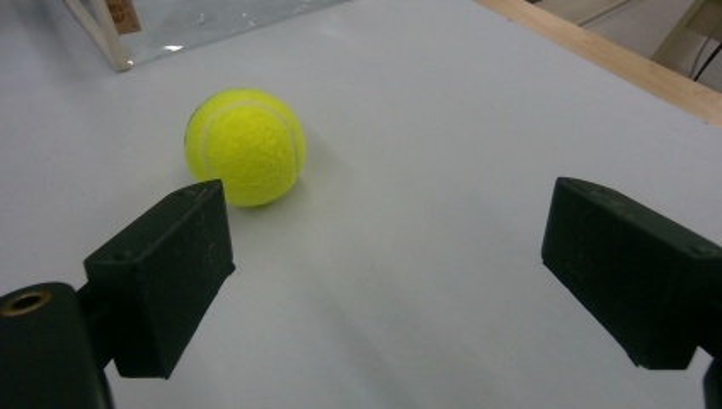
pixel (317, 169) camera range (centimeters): 24.9
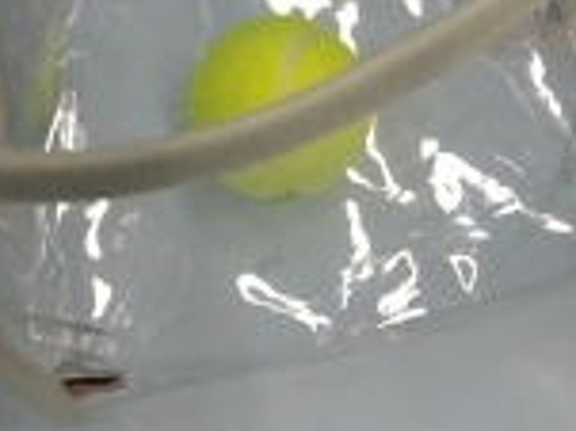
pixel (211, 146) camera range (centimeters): 10.7
